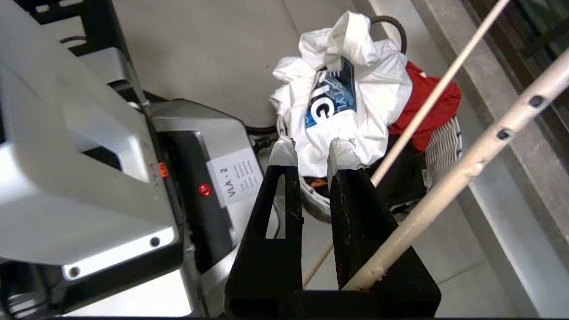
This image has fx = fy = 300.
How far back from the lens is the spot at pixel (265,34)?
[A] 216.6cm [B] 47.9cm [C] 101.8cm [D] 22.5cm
[C]

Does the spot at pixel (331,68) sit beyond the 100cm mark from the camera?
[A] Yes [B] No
[B]

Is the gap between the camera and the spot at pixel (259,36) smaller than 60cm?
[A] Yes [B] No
[B]

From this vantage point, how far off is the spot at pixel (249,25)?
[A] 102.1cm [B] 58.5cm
[A]

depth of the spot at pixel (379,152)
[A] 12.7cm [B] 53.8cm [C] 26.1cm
[B]

